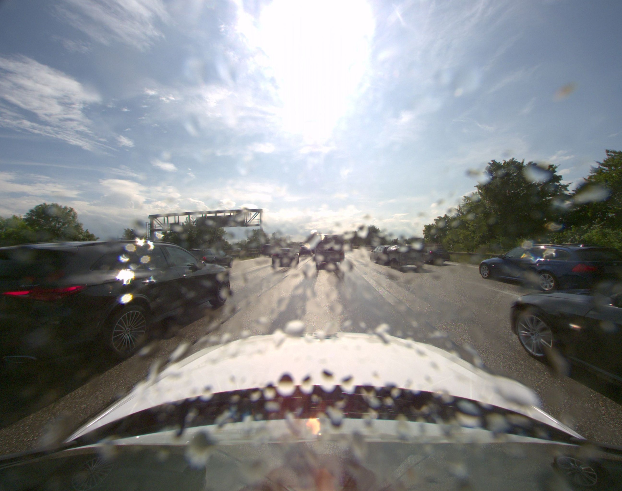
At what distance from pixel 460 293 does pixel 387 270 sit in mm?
6690

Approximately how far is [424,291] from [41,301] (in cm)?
785

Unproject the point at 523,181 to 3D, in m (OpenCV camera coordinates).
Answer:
(17.21, -5.11, 19.24)

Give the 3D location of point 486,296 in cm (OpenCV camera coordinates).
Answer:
(474, 143, 644)

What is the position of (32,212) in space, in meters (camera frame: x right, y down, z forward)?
(-36.79, -4.04, 30.33)

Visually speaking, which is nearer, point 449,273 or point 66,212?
point 449,273

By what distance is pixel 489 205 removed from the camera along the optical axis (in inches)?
819

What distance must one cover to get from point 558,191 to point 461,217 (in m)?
9.15

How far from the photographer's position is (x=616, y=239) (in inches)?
499

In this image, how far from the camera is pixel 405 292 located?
7.27 meters

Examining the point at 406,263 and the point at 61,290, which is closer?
the point at 61,290

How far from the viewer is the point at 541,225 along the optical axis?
18275 mm

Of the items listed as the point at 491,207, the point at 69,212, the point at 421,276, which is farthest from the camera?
the point at 69,212

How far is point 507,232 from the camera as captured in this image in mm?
19229

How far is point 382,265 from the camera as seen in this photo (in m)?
16.7

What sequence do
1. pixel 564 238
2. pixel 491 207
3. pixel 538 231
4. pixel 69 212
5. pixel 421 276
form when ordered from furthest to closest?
pixel 69 212 > pixel 491 207 > pixel 538 231 > pixel 564 238 > pixel 421 276

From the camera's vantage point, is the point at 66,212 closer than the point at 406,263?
No

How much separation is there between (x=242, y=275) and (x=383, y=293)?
8050 millimetres

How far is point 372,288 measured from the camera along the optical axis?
308 inches

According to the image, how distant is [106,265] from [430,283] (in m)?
9.11

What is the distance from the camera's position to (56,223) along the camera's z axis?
3117 centimetres

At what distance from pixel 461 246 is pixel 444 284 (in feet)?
60.2

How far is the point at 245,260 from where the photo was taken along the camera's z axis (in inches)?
989
